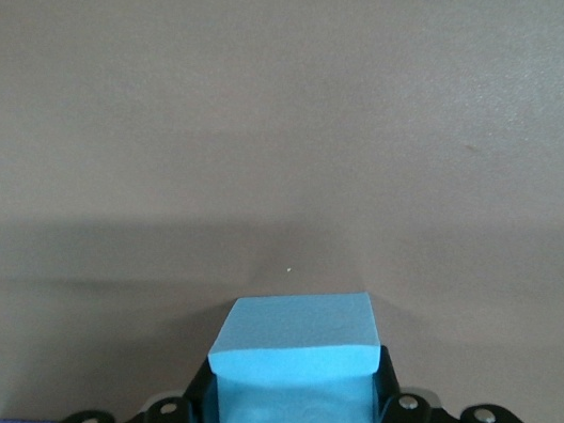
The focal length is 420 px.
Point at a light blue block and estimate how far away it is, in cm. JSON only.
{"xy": [294, 360], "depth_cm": 13.0}
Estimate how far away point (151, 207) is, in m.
0.188
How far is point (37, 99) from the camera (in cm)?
18.4
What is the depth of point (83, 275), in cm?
19.3
